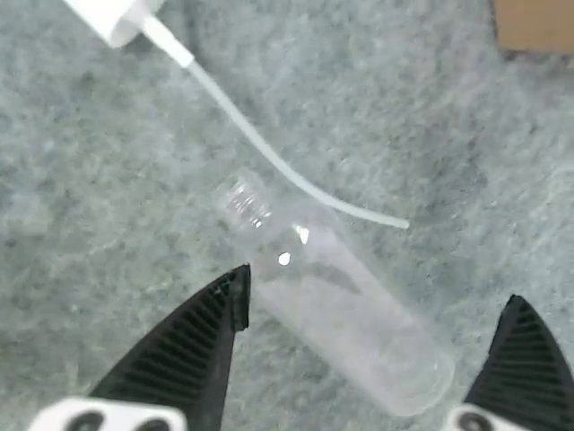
Give me the depth of the point at (224, 308). Answer in millimeters.
=> 112 mm
How far is the bare bottle at (332, 297) from where the picture was taken, in millimeters?
=> 186 mm
Now find how far the bare bottle at (332, 297) is from the point at (396, 20). Answer in millimeters.
=> 117 mm
depth of the point at (525, 389)
Answer in millimeters.
=> 81 mm
How far does the camera sit from the point at (171, 127), in millimeters?
=> 146 mm
Find the distance between the point at (364, 123) and the camera. Answer in millimeters.
=> 161 mm
